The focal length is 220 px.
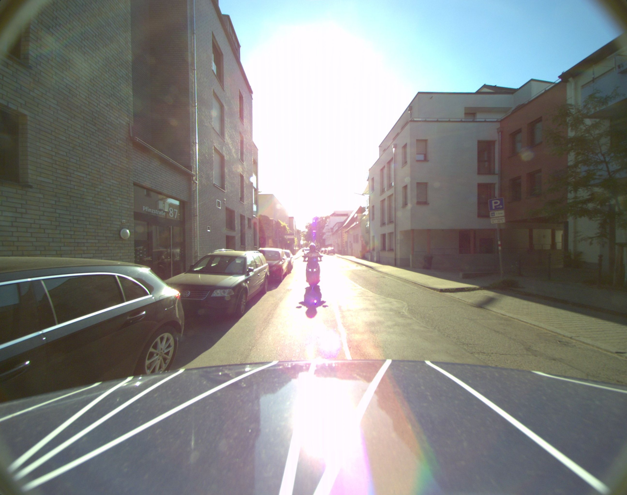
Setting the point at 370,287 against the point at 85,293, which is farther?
the point at 370,287

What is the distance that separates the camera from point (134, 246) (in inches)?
254

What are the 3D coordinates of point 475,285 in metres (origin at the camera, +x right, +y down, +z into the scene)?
(6.45, 1.43, 8.81)

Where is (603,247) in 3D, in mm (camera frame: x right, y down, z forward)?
(11927, -85, 9083)

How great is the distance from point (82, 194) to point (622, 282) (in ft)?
50.4

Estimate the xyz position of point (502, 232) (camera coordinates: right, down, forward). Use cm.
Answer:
(1295, -119, 1519)

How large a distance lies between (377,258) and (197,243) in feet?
52.7

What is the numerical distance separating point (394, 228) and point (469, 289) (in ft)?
32.7

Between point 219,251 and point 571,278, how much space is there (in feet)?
52.2

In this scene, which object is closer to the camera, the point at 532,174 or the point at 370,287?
the point at 370,287

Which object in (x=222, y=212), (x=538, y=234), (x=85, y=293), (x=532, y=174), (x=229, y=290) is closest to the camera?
(x=85, y=293)

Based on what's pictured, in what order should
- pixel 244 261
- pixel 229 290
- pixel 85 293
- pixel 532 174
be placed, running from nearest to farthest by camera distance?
1. pixel 85 293
2. pixel 229 290
3. pixel 244 261
4. pixel 532 174

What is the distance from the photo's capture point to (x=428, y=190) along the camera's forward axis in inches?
589

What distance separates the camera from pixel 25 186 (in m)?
3.86

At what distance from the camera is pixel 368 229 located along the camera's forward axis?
25697mm

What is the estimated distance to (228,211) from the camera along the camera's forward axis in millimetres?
13510

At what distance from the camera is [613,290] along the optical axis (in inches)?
264

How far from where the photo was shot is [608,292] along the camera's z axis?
670 centimetres

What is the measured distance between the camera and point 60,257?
4.38 metres

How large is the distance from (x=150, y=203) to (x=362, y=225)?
24.5 m

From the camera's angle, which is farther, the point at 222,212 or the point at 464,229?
the point at 464,229

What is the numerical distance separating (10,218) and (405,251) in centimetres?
1760

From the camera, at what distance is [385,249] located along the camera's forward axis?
20.3 m
